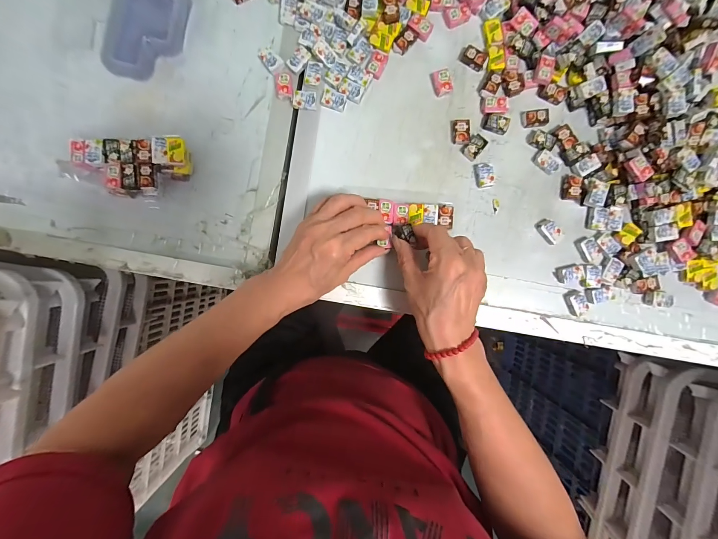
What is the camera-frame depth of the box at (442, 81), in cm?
33.5
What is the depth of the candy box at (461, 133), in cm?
33.8
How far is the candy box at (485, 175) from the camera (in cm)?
33.9
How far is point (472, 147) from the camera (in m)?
0.334
